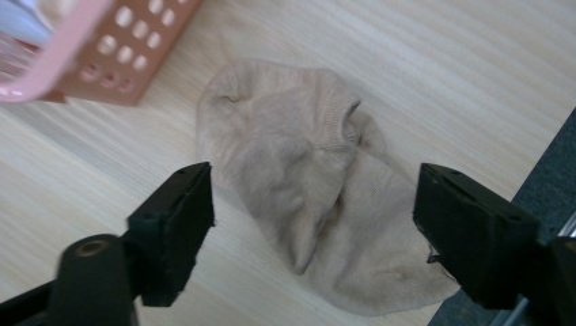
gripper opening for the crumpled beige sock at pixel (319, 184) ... 10 cm.
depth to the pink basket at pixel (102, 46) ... 13 cm.
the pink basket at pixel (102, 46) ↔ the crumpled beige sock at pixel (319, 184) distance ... 13 cm.
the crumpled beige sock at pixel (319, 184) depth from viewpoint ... 18 cm.
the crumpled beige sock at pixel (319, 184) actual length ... 19 cm.
